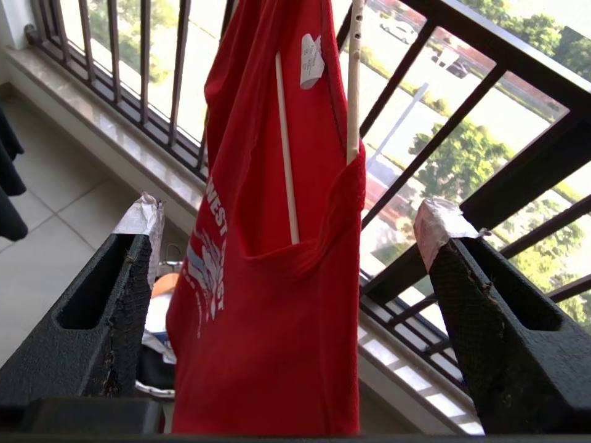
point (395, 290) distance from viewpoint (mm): 1059
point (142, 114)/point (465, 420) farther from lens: point (142, 114)
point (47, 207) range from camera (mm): 1326
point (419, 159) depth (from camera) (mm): 843
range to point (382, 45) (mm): 757
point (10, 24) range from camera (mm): 1295
